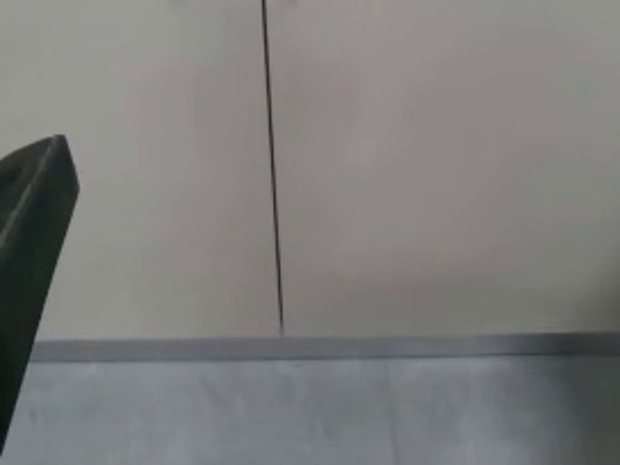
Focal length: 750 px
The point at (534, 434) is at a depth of 87.8 cm.
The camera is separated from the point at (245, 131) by 62.6 cm.
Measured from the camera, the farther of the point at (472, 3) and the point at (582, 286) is the point at (582, 286).
